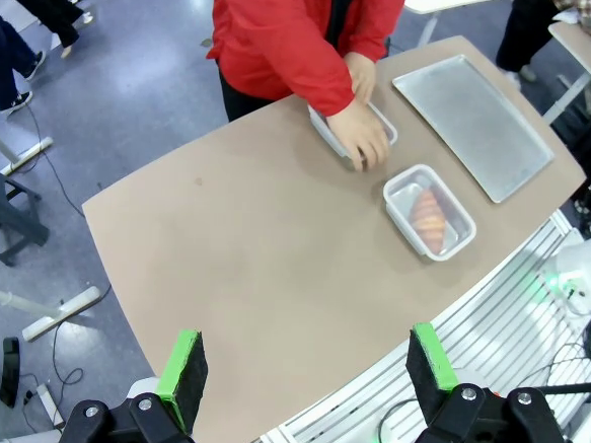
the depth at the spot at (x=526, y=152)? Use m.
0.841
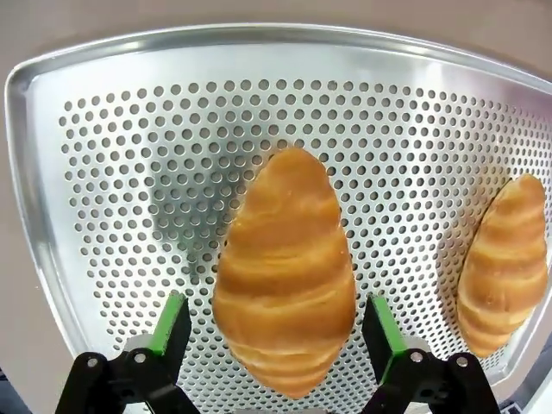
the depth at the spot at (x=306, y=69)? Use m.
0.135
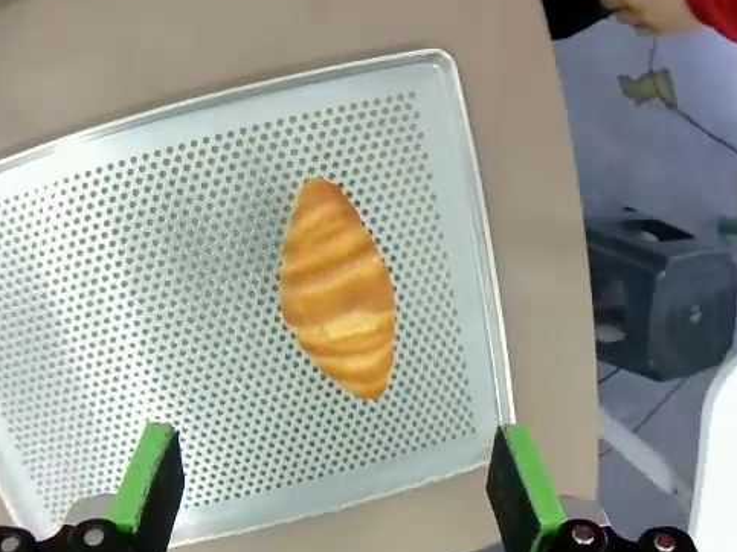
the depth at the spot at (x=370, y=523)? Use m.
0.416
